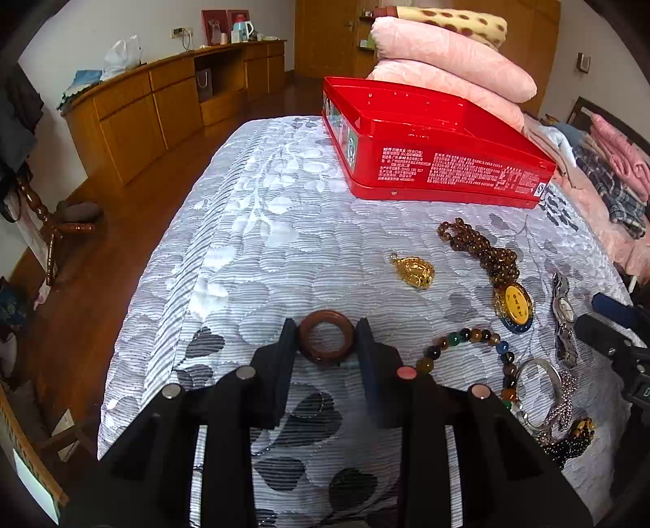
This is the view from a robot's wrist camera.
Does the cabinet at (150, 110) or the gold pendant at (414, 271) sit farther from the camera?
the cabinet
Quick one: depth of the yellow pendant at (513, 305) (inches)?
about 5.2 in
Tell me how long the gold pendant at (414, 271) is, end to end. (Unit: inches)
about 1.1 in
